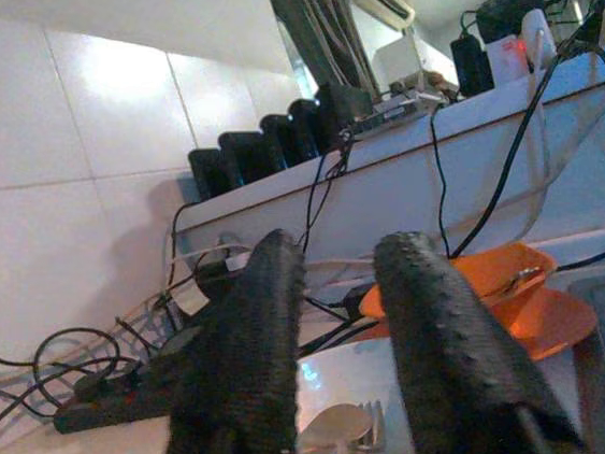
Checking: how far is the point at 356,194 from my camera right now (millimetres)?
636 millimetres

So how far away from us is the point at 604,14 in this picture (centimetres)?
44.1 centimetres

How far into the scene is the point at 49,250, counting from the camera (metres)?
0.656 metres

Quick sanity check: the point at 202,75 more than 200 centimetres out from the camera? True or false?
False

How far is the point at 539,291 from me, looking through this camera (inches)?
17.4 inches

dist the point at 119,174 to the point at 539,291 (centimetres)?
69.0 centimetres

